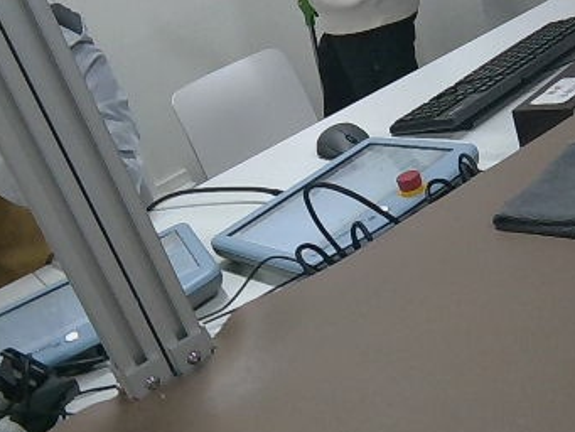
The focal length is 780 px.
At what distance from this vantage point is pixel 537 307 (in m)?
0.485

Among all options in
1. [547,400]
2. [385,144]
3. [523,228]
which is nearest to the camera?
[547,400]

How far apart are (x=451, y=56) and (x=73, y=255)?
1138 millimetres

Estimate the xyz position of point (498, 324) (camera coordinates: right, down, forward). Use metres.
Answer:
(0.132, 0.068, 0.482)

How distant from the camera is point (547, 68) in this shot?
3.967 ft

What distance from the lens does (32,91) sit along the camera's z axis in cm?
48.4

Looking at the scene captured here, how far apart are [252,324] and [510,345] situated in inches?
8.21

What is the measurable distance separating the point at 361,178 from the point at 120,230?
20.65 inches

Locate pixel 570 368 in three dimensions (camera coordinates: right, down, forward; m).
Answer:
(0.156, 0.084, 0.420)

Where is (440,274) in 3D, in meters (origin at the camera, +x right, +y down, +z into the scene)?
(0.112, 0.042, 0.565)

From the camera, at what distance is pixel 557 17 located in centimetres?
146.8

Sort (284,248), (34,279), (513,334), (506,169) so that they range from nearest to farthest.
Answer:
1. (513,334)
2. (506,169)
3. (284,248)
4. (34,279)

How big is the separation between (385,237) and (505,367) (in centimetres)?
22.5

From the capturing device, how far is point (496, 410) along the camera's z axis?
41.1cm

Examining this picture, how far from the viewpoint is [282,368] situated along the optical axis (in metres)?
0.524

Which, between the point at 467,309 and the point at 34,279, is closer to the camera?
the point at 467,309

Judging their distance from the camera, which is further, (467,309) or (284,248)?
(284,248)

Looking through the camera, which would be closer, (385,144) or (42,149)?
(42,149)

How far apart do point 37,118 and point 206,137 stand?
148.1cm

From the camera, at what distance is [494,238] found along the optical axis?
583mm

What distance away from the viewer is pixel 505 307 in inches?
19.59

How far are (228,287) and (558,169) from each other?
427mm

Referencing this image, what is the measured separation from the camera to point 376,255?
2.062 feet
